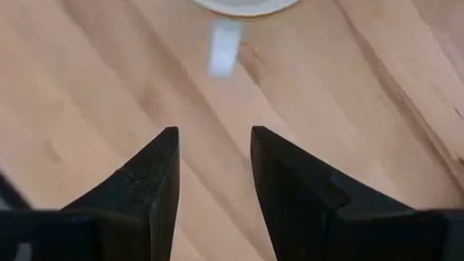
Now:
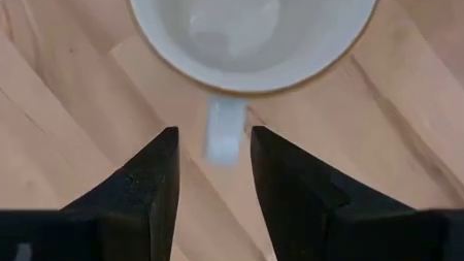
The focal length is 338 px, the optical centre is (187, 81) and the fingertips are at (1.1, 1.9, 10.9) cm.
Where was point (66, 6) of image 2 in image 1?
out of view
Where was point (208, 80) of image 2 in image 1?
[212, 7]
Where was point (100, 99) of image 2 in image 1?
[118, 34]
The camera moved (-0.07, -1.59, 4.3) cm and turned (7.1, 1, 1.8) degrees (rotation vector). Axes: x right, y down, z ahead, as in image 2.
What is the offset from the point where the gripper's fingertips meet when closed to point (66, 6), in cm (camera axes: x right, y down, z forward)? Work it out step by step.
Match in image 1: out of view, so can't triangulate
Depth ≈ 24.1 cm
Right of the camera = (x - centre x) × depth / focal length = (66 - 187) × 24.1 / 338 = -8.6 cm
Down from the camera = (y - centre y) × depth / focal length = (6 - 81) × 24.1 / 338 = -5.3 cm
From the fingertips = (right, down, depth) - fingertips = (-8.6, -5.3, 24.1) - (1.1, 1.9, 10.9) = (-9.7, -7.2, 13.2) cm
Would closing now pinch that exact spot? no
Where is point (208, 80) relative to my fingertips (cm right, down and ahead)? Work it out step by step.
Match in image 1: (212, 7)
Lens distortion: small
Without the rotation = (212, 7) rotated by (-7.1, -1, -1.8) degrees = (204, 49)
Disparity in y = 49 - 80 = -31 px
Pixels from centre = 49 - 81 = -32 px
Depth = (focal length × move down - pixels from centre × move ahead) / disparity = (338 × (-1.59) - (-32) × 4.3) / (-31) = (-537.42 - (-137.6)) / (-31) = -399.82 / (-31) = 12.9 cm
Right of the camera = (x - centre x) × depth / focal length = (208 - 187) × 12.9 / 338 = 0.8 cm
Down from the camera = (y - centre y) × depth / focal length = (80 - 81) × 12.9 / 338 = 0.0 cm
From the fingertips = (right, down, depth) - fingertips = (0.8, 0.0, 12.9) - (1.1, 1.9, 10.9) = (-0.3, -1.9, 2.0) cm
Would closing now pinch that exact spot? no
